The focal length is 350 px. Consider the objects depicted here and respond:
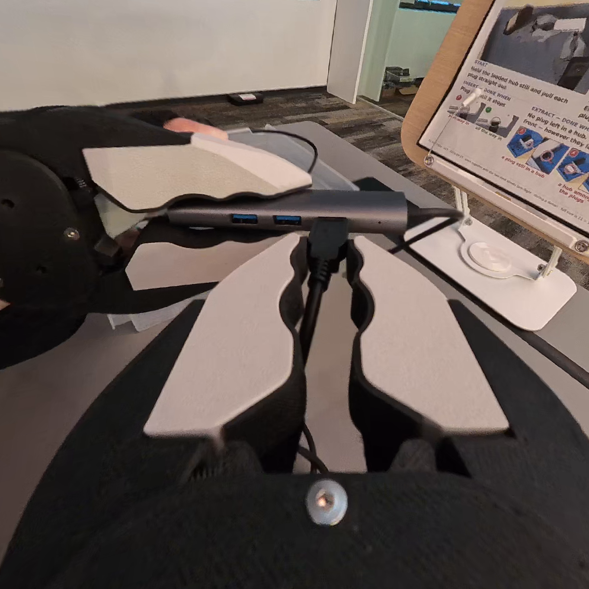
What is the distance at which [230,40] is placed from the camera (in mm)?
2581

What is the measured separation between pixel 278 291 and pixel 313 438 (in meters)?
0.25

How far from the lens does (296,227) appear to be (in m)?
0.16

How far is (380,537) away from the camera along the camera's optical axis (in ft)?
0.16

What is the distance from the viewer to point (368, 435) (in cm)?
7.8

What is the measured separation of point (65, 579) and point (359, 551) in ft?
0.12

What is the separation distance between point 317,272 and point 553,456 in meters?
0.09

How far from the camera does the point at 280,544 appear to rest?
5.0 cm

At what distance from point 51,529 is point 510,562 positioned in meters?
0.06

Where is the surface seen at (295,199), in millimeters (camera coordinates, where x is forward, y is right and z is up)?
(158, 2, 45)

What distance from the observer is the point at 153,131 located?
0.14 m

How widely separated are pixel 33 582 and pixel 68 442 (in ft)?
0.07

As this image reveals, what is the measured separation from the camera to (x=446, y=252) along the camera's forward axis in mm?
498

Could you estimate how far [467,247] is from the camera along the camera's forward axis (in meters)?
0.50

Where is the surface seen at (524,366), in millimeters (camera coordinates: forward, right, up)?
(72, 51, -15)

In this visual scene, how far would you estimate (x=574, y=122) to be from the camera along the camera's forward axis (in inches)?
11.83

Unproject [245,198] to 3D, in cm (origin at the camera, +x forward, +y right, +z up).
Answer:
(16.3, -2.1, 4.6)
